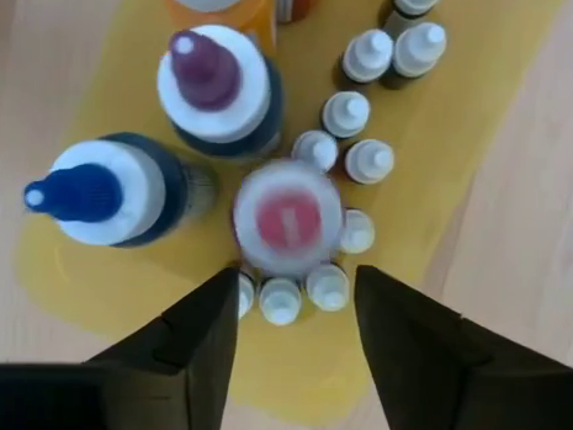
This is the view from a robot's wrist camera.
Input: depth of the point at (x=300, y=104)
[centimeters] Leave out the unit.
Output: 19.6
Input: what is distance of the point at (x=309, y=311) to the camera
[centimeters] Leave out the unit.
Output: 20.8
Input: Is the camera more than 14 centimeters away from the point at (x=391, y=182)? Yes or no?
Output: yes
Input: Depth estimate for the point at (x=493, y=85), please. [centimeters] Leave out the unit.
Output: 21.0
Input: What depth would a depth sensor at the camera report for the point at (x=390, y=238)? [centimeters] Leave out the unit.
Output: 21.2
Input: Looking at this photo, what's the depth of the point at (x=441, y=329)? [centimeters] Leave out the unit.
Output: 7.2
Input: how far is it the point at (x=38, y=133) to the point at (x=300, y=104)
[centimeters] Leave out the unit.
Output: 13.6
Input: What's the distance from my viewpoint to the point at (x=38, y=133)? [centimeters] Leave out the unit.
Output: 20.0
